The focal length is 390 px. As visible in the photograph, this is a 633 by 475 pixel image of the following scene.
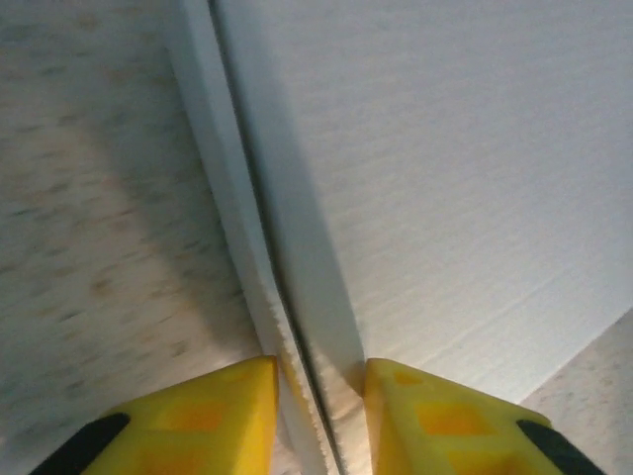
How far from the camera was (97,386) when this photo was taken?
0.092m

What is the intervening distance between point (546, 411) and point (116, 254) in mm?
211

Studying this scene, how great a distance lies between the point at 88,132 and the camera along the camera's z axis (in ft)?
0.276

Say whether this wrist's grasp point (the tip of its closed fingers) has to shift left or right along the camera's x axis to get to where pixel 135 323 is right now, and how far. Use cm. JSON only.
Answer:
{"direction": "left", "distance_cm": 4.6}

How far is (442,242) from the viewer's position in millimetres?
134

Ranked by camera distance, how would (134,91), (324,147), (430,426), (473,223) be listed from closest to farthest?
(430,426)
(134,91)
(324,147)
(473,223)

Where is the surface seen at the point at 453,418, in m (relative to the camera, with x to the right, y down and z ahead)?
(0.024, 0.032, 0.068)

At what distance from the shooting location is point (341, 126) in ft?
0.361

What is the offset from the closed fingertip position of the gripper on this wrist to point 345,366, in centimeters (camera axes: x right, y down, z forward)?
(0.6, 0.0, 0.8)

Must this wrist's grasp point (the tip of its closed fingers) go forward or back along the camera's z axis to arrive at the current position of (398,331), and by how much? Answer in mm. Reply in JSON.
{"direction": "forward", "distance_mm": 37}

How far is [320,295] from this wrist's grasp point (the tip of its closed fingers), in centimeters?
2.5

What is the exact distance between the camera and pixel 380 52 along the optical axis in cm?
11.3

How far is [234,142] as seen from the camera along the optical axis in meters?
0.096

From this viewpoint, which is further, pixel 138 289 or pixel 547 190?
pixel 547 190

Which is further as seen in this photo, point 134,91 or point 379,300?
point 379,300

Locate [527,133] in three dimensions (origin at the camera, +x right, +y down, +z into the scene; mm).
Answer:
(83, -41, 150)

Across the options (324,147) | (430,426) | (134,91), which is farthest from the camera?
(324,147)

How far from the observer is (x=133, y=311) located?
9.3 centimetres

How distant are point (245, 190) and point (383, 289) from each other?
0.181 feet

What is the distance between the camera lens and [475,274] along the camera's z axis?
0.475 feet

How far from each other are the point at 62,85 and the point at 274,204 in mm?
53

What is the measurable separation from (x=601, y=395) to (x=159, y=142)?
10.50 inches

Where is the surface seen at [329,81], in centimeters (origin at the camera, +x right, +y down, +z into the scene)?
(0.4, -4.3, 10.7)

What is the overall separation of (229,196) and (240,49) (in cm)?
3.5

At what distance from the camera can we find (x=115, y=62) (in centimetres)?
8.5

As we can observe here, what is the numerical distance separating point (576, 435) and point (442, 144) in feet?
0.635

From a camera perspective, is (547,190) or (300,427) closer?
(300,427)
